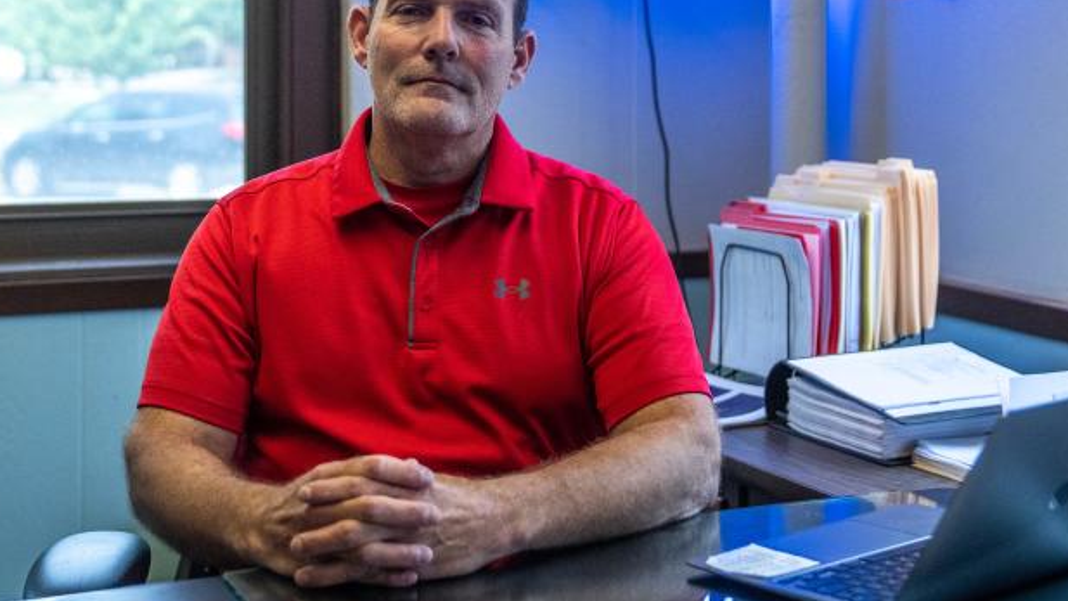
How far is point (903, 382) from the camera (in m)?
2.34
